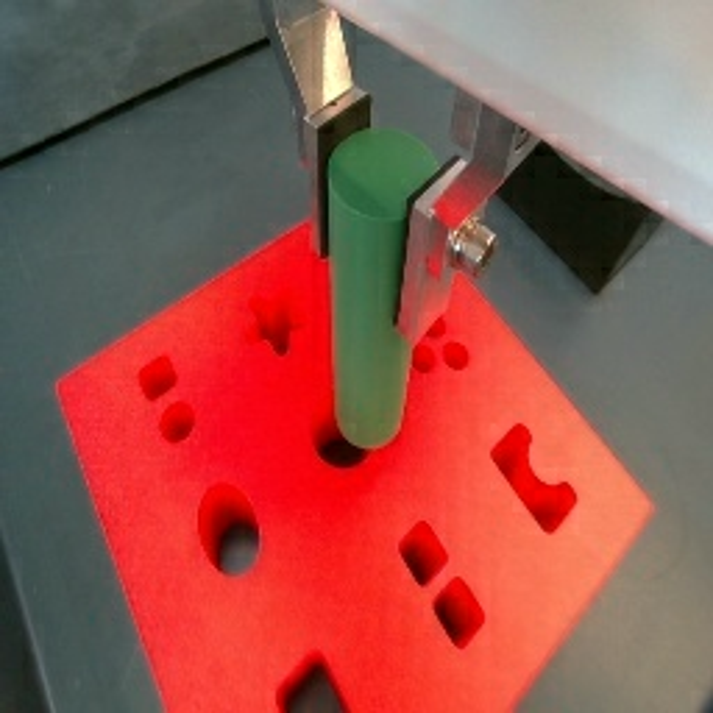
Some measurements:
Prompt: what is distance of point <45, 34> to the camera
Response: roughly 36.6 cm

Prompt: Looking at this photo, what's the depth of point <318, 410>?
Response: roughly 24.2 cm

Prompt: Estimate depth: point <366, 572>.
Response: roughly 20.3 cm

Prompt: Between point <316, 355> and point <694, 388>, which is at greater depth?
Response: point <694, 388>

